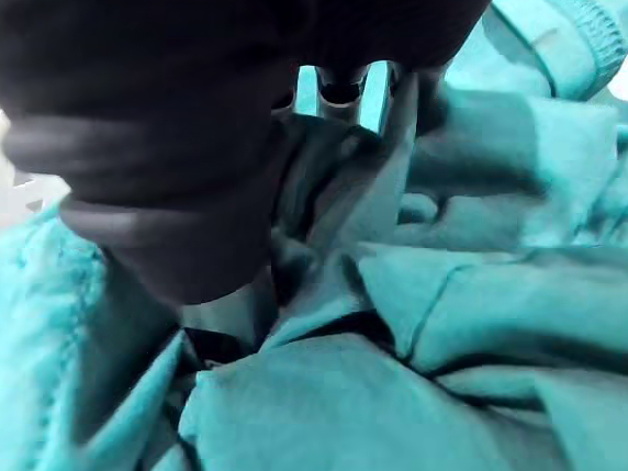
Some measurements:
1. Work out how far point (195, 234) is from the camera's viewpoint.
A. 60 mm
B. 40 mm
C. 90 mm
A
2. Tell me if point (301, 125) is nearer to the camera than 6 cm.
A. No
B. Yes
A
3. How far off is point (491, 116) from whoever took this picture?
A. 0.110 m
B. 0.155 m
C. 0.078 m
A
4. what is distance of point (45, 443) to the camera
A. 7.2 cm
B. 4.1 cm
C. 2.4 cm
A
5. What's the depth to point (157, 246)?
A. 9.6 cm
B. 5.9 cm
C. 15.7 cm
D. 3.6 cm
B
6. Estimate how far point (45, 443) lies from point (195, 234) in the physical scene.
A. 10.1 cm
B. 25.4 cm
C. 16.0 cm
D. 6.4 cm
D
